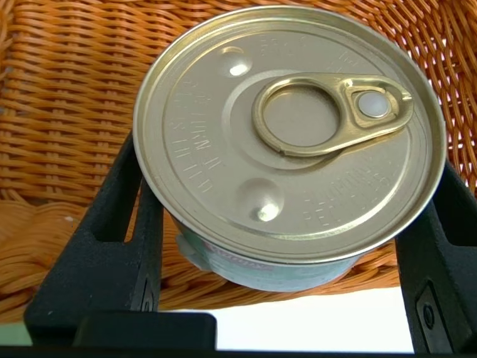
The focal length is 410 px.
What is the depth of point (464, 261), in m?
0.079
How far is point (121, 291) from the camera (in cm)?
7.3
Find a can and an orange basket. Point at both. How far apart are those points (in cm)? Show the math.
Can: at (290, 124), depth ≈ 9.3 cm
Orange basket: at (11, 7), depth ≈ 21.7 cm
Gap across the image ≈ 14.9 cm
Depth gap = 21.7 - 9.3 = 12.4 cm
Total distance = sqrt(gap across the image^2 + depth gap^2) = sqrt(14.9^2 + 12.4^2) = 19.4 cm
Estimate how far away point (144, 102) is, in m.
0.097
